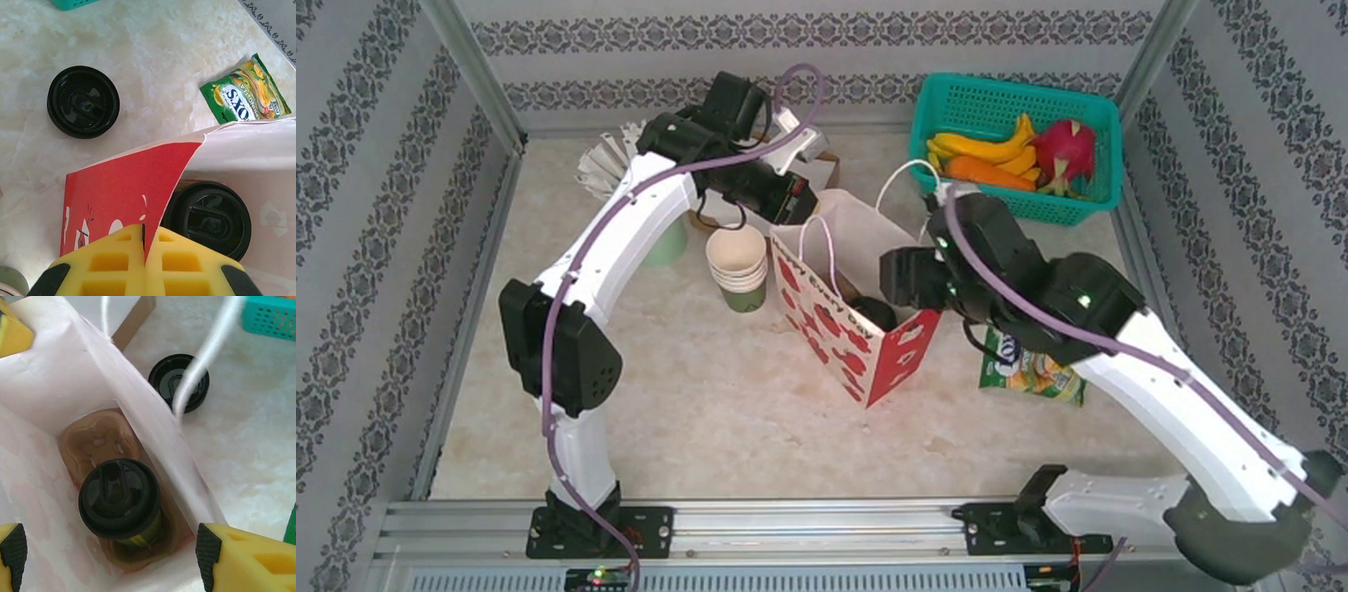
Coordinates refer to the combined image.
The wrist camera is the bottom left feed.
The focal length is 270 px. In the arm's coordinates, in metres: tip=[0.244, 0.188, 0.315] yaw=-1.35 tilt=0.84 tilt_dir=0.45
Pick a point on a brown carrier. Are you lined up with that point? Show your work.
Brown carrier: at (96, 442)
Going straight down, the gripper lands at: (164, 536)
Error right in the image ~ -0.095 m
Error up in the image ~ 0.137 m
Image right, in the arm's axes = (cos(yaw), sin(yaw)) = (cos(-1.35), sin(-1.35)) = (0.219, -0.976)
Image up, in the arm's axes = (-sin(yaw), cos(yaw)) = (0.976, 0.219)
Move = error right * image right + error up * image up = -0.095 * (0.219, -0.976) + 0.137 * (0.976, 0.219) = (0.113, 0.123) m
Goal = tip + move = (0.244, 0.188) + (0.113, 0.123) = (0.357, 0.311) m
Length of the move = sqrt(0.113**2 + 0.123**2) = 0.167 m
Lined up (within 0.02 m)? 0.167 >= 0.02, so no
